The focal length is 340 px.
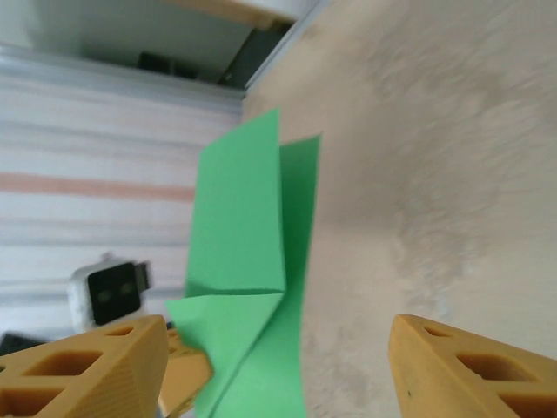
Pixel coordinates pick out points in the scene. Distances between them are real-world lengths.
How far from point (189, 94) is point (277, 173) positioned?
68.7 cm

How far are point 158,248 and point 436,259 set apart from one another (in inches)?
23.79

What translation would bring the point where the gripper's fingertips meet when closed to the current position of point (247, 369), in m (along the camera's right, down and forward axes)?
(-0.017, 0.059, 0.102)

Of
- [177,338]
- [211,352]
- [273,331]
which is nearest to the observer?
[273,331]

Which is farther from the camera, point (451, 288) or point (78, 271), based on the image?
point (451, 288)

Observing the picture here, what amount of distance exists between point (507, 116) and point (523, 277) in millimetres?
116

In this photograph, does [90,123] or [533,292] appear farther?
[90,123]

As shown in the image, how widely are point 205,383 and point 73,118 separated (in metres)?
0.682

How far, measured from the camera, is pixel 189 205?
2.573ft

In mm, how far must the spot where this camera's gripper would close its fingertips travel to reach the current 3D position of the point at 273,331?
97

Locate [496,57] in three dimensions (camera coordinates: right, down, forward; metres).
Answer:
(0.168, -0.114, 0.259)

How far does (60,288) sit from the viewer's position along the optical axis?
672mm

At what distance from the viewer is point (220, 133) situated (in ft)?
2.706

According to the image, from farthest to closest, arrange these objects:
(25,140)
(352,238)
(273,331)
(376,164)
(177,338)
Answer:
(25,140) > (352,238) > (376,164) > (177,338) > (273,331)

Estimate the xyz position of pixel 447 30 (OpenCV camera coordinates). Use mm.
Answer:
(151, -156, 300)

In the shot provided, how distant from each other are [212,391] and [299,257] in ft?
0.350

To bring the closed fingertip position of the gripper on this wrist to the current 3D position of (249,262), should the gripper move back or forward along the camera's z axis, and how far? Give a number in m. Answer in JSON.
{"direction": "forward", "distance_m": 0.097}

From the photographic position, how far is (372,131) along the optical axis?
38.8 centimetres

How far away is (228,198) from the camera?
0.212m

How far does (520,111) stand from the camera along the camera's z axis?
242 millimetres

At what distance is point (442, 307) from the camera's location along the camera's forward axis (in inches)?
11.50

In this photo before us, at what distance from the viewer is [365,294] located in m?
0.383

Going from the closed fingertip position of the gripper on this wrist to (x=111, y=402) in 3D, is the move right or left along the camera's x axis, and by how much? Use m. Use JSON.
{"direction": "left", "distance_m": 0.033}

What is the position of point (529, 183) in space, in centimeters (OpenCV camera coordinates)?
(17.4, -1.6, 23.4)

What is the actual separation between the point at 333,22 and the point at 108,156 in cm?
52.5

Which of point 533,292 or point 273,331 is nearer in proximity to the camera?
point 273,331

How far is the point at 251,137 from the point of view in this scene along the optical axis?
0.202 m
